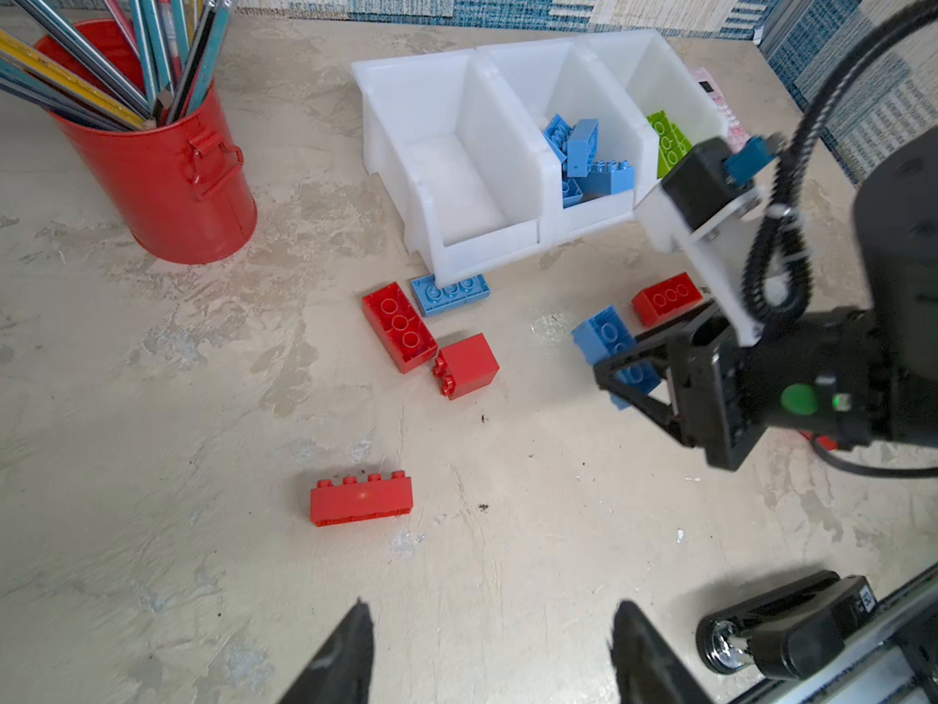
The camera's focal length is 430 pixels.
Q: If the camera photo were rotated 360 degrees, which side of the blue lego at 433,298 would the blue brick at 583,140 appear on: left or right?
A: right
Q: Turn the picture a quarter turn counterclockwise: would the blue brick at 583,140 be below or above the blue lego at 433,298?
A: above
